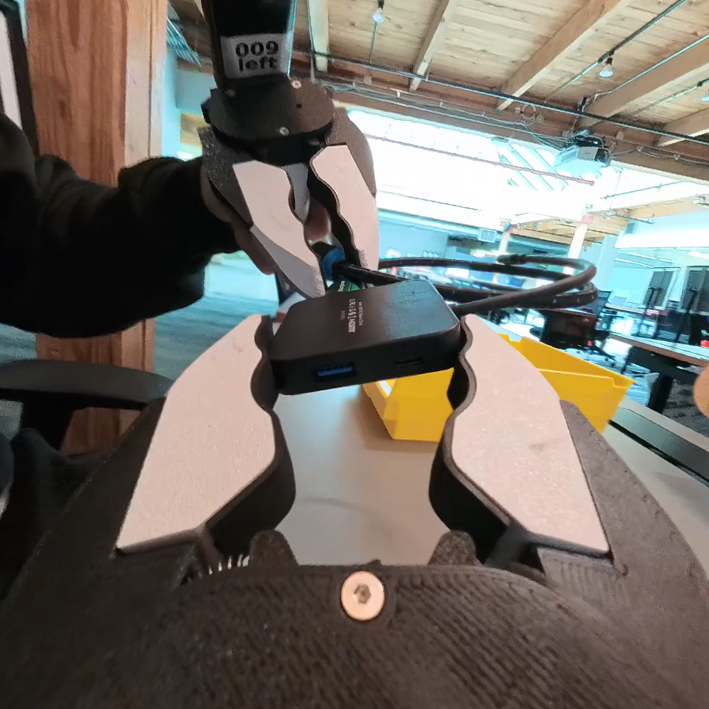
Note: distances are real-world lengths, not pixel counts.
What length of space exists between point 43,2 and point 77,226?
2.284 ft

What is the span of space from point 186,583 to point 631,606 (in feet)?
0.217

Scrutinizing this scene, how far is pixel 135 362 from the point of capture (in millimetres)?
904

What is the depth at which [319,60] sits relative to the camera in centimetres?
439.7

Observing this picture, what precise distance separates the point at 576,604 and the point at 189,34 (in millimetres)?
6011

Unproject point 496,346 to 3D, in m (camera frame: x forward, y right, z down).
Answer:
(0.108, 0.043, -0.003)

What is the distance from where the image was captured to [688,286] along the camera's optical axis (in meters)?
2.359

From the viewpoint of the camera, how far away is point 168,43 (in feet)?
13.492

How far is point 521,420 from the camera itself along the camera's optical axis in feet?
0.272

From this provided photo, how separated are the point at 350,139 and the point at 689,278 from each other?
10.277 ft

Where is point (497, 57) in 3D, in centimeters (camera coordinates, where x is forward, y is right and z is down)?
(413.1, 169.7, -353.8)

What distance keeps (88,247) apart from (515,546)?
0.377m

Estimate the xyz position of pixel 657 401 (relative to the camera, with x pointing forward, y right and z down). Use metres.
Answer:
(2.192, 1.860, 0.276)

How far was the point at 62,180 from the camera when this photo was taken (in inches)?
12.92

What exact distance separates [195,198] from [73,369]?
0.346m

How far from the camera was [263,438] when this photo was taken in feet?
0.262

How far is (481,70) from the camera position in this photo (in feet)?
14.640

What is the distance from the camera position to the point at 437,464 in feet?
0.260
